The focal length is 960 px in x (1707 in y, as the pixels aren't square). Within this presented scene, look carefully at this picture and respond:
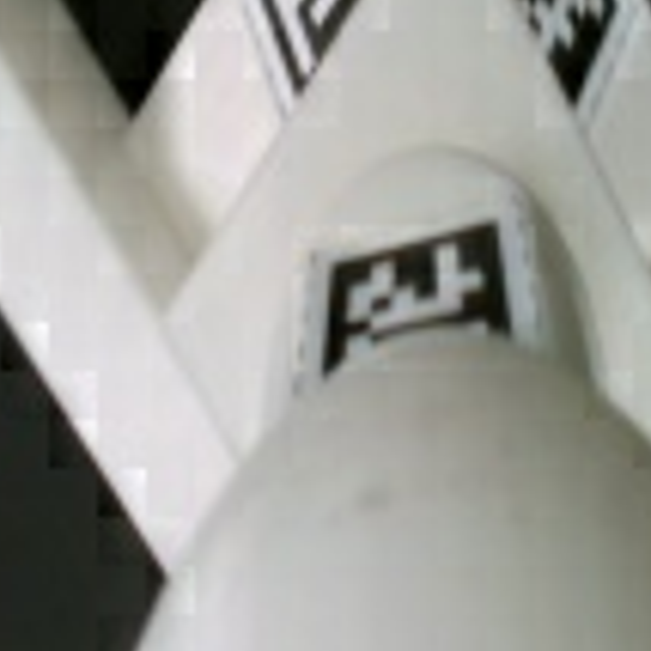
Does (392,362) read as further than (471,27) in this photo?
No

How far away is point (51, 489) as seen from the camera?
22.3cm

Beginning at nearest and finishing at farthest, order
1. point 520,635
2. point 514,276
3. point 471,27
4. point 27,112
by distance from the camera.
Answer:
1. point 520,635
2. point 514,276
3. point 471,27
4. point 27,112

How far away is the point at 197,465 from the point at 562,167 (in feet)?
0.26

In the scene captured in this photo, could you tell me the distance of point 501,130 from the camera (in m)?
0.13

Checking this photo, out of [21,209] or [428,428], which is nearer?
[428,428]

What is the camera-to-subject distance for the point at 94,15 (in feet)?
0.65

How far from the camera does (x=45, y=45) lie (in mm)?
186

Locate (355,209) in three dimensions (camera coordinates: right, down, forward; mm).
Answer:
(4, -8, 123)

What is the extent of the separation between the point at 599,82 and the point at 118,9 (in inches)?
3.79

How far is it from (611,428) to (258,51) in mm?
124

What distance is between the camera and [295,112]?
0.14 m

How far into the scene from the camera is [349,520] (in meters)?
0.07

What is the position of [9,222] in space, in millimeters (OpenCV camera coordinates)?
(-56, -10, 175)

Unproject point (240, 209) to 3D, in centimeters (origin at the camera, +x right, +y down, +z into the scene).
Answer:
(-1.2, -1.0, 14.2)

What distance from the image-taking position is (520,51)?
5.16 inches

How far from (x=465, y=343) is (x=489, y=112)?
0.07 m

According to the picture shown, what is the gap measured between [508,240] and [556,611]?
0.178 feet

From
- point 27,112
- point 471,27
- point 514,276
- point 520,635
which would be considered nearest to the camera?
point 520,635

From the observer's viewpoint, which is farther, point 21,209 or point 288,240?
point 21,209

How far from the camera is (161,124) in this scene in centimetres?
19.4

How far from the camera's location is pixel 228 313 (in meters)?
0.14

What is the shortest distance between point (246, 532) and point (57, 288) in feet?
0.38
